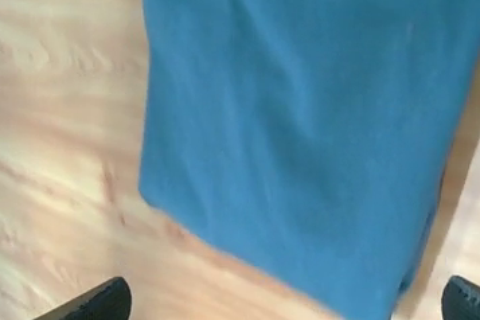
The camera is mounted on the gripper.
For alignment with the cloth at 316,28, the direction of travel is right.
In the pointing direction, the distance still to close between the jaws and the cloth at 316,28 is 139 millimeters.
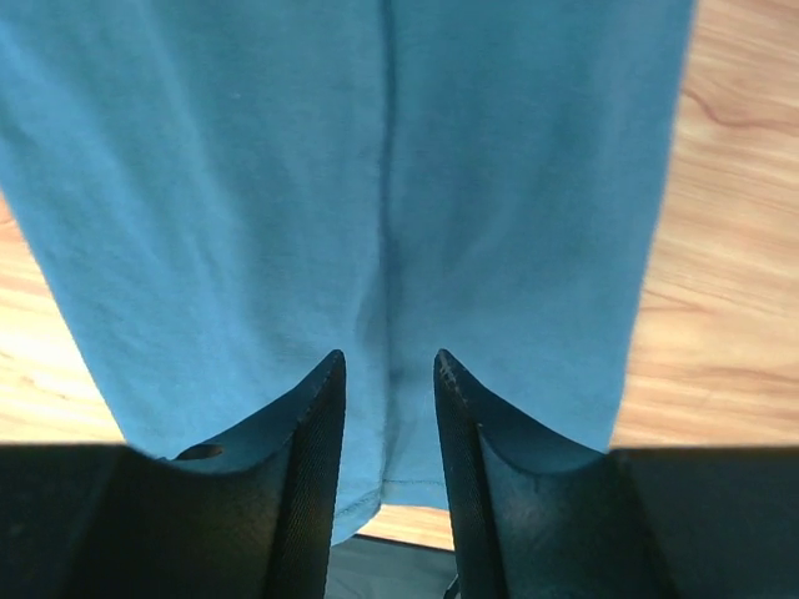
For alignment with the cloth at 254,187, the direction of travel is left.
In the pointing direction, the distance still to close between the jaws and the cloth is 44 millimeters.
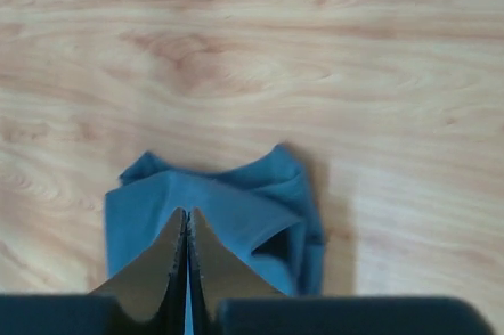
For alignment with the cloth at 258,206, the direction of travel is right.
In the pointing direction, the distance still to close between the jaws and the cloth is 105 millimeters.
